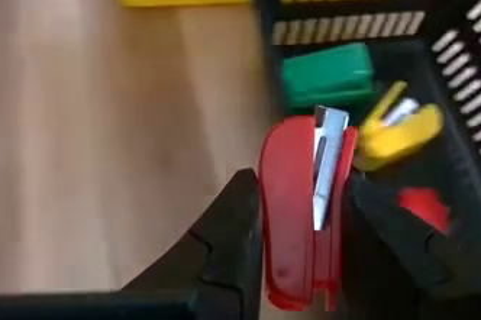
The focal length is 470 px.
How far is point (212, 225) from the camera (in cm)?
7.8
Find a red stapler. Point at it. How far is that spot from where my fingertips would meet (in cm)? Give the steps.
Where the fingertips would meet: pixel (302, 190), depth ≈ 10.9 cm
Red stapler: pixel (304, 161), depth ≈ 9.6 cm
Ahead = object depth - fingertip depth = 9.6 - 10.9 = -1.3 cm
Right of the fingertips ≈ -0.1 cm
Down from the fingertips ≈ -0.8 cm
Straight-line distance = √(ahead² + right² + down²) = √((-1.3)² + (-0.1)² + (-0.8)²) = 1.5 cm
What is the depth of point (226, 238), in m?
0.073
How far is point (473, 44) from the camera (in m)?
0.207
